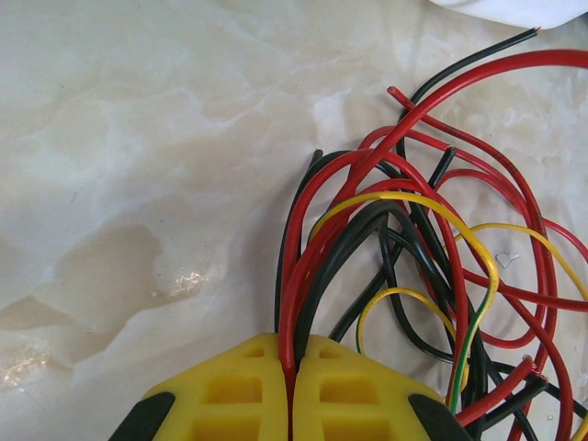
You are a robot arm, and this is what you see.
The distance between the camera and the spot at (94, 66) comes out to 10.0 cm.
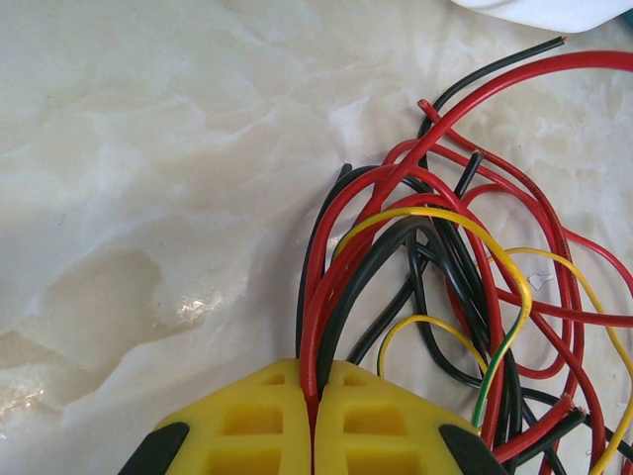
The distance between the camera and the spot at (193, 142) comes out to 10.6 cm.
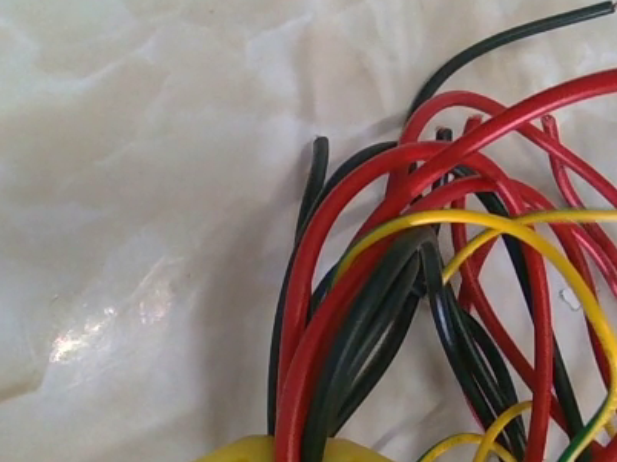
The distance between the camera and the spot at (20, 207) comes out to 9.8 cm.
